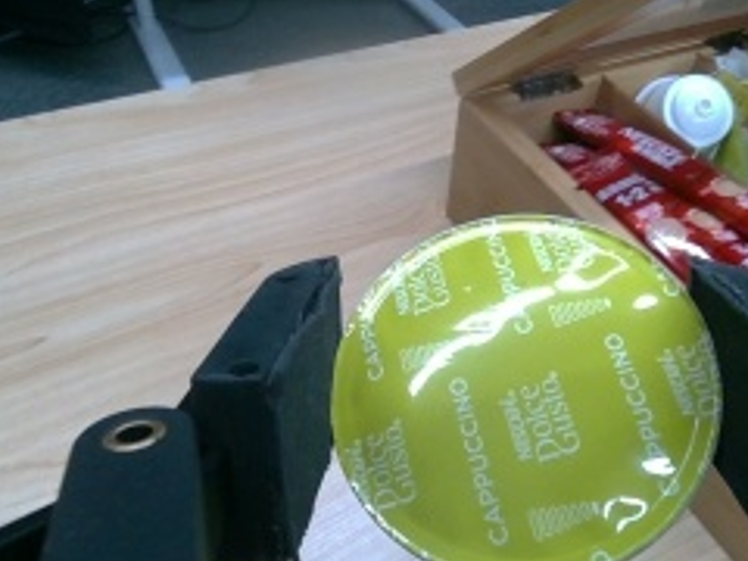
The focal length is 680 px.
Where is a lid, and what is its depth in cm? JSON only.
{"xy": [525, 394], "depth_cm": 7.7}
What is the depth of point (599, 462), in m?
0.073
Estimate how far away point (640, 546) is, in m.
0.070
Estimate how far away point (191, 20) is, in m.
1.777
